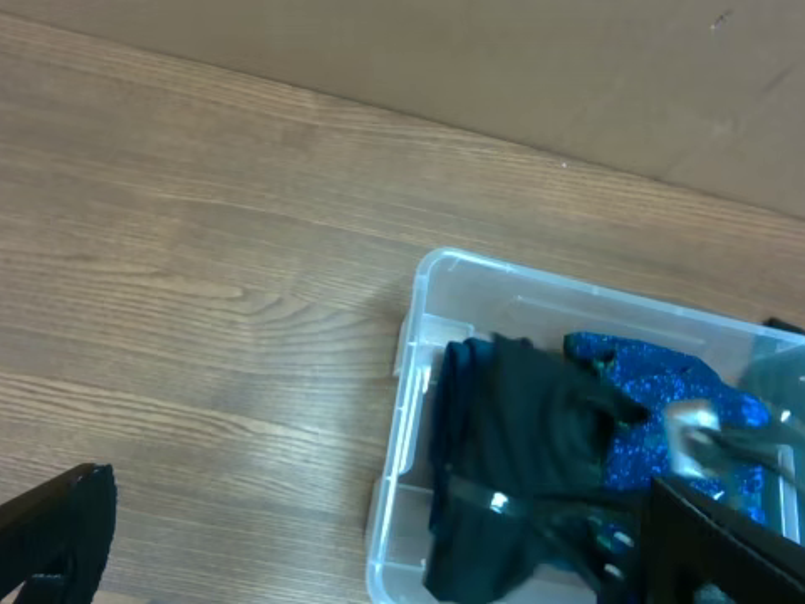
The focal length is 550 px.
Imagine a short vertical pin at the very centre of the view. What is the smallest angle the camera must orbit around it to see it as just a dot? approx. 22 degrees
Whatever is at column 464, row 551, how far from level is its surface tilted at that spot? approx. 31 degrees
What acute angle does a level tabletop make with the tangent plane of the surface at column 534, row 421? approx. 12 degrees
